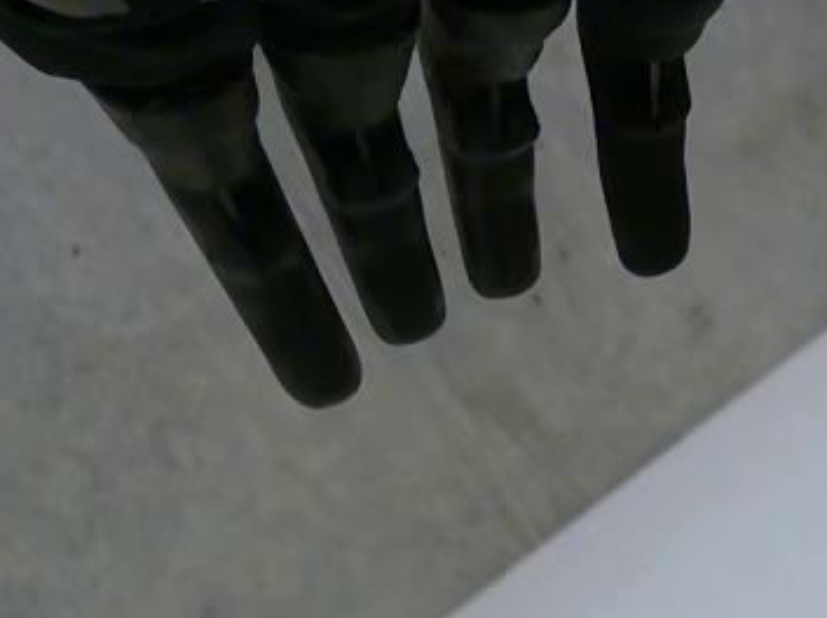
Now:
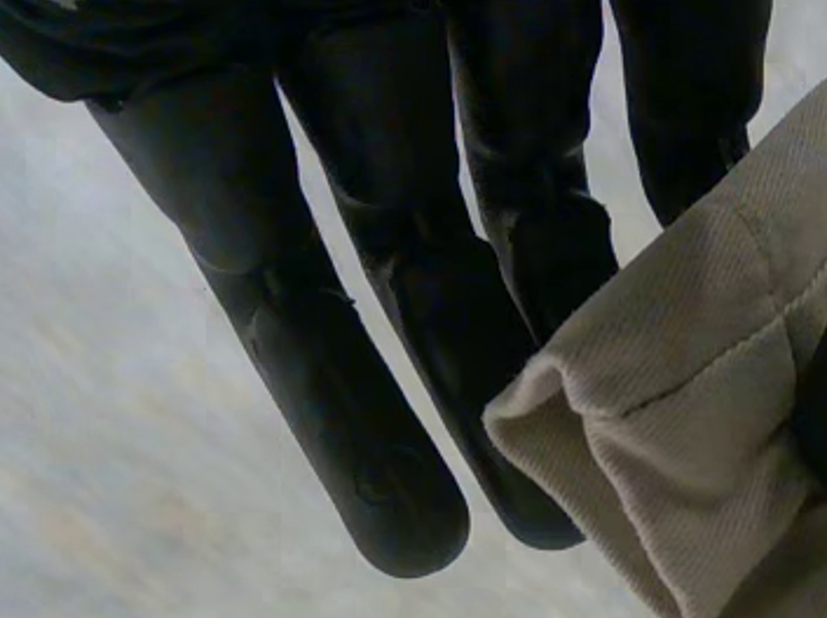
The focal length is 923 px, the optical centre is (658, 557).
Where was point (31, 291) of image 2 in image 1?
out of view
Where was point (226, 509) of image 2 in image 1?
out of view
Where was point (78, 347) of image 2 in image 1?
out of view
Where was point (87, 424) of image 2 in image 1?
out of view
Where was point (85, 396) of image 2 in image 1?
out of view
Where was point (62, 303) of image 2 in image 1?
out of view
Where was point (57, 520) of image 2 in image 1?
out of view
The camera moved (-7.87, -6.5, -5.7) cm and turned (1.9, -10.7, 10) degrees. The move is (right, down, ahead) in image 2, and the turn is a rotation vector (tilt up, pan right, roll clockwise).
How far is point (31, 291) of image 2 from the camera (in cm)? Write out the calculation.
Same point in image 1: out of view, so can't triangulate
Estimated depth ≈ 57.9 cm
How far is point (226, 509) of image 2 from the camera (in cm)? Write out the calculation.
Same point in image 1: out of view, so can't triangulate
Estimated depth ≈ 61.7 cm
